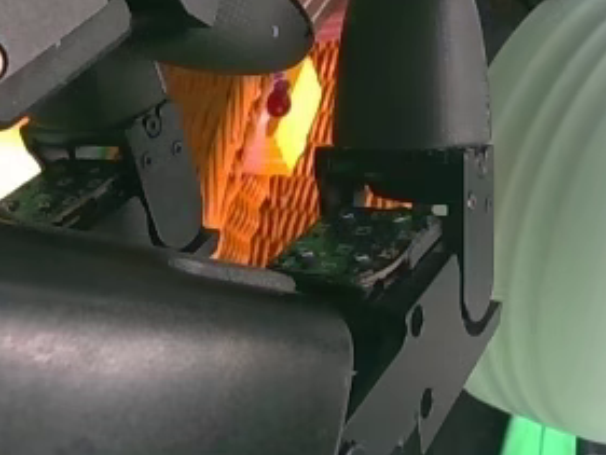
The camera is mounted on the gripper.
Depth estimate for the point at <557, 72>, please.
27.0 centimetres
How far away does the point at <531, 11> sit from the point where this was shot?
29.4 centimetres
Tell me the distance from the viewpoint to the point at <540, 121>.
26.8 centimetres
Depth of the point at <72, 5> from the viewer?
10.3 centimetres
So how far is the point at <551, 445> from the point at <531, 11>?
72.9 centimetres
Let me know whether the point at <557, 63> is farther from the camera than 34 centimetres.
no
